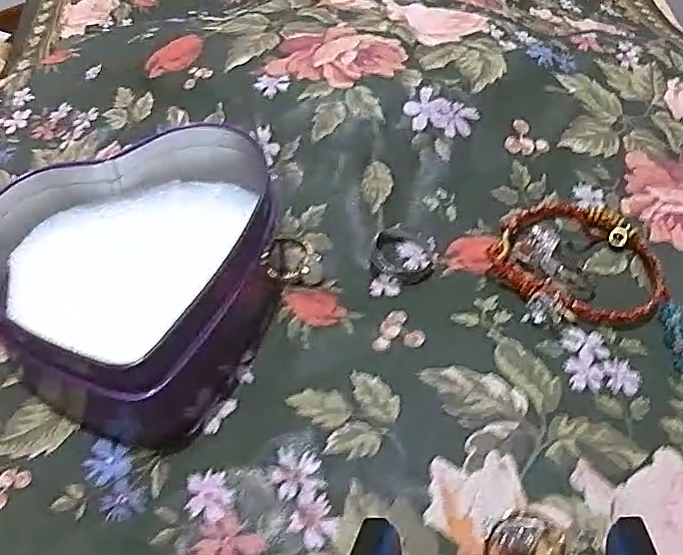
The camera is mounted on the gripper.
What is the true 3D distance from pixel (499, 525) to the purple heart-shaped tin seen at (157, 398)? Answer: 8.9 centimetres
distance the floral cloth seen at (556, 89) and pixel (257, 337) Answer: 16.6 centimetres
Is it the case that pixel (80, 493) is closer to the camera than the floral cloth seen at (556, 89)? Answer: yes
